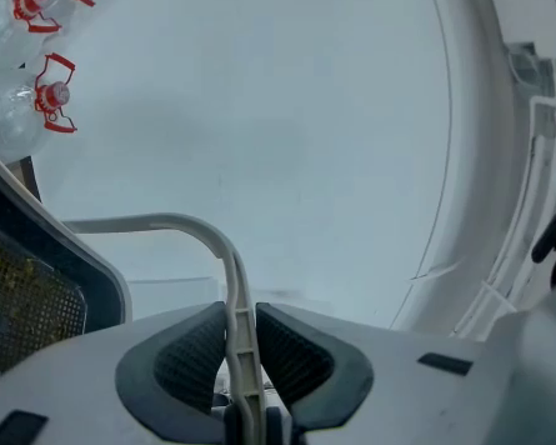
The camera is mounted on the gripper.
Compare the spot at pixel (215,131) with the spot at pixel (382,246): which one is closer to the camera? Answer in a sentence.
Of the spot at pixel (215,131) and the spot at pixel (382,246), the one in front from the camera's view is the spot at pixel (215,131).
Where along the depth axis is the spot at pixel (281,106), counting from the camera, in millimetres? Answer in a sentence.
Along the camera's viewing axis, the spot at pixel (281,106) is 588 mm out.
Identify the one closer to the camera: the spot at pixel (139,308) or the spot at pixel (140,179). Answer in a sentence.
Of the spot at pixel (139,308) and the spot at pixel (140,179), the one in front from the camera's view is the spot at pixel (140,179).
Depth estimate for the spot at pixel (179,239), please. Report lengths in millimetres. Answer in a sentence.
The estimated depth of the spot at pixel (179,239) from the camera is 649 mm.
